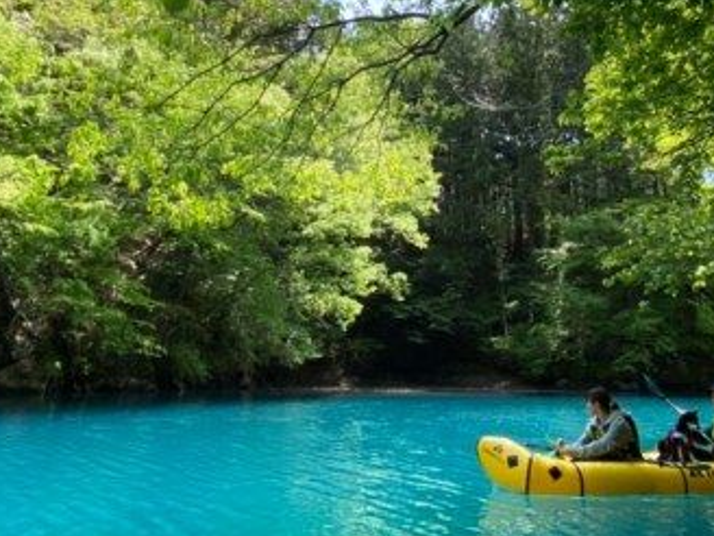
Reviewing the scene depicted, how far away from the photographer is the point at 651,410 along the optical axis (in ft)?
69.2

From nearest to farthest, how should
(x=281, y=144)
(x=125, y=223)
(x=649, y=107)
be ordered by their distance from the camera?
(x=281, y=144), (x=649, y=107), (x=125, y=223)

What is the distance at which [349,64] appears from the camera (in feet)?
14.9

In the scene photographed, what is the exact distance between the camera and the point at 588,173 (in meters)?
29.5

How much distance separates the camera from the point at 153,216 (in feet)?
56.4

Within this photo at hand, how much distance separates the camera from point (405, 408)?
21.0 meters

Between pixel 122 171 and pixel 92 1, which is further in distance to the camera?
pixel 92 1

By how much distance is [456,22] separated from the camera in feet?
13.2

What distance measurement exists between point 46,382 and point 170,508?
1122 centimetres

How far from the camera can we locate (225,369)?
22.4 metres

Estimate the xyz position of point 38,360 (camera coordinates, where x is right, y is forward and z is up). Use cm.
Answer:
(-713, 1919, -192)

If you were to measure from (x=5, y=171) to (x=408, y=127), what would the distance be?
39.0 feet

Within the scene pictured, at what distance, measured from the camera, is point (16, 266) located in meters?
17.3

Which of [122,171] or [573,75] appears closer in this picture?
[122,171]

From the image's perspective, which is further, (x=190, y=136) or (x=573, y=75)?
(x=573, y=75)

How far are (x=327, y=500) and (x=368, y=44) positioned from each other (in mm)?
6799

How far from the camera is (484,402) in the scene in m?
23.1

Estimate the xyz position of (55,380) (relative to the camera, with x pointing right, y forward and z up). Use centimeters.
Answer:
(-679, 1943, -237)

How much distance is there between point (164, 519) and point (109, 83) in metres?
7.81

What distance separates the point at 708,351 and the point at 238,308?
14.9 metres

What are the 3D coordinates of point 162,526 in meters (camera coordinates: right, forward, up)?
(-1.86, 8.48, -2.39)

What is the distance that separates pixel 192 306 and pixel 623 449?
1344cm

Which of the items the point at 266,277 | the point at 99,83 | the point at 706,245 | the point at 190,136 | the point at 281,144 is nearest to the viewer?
the point at 281,144
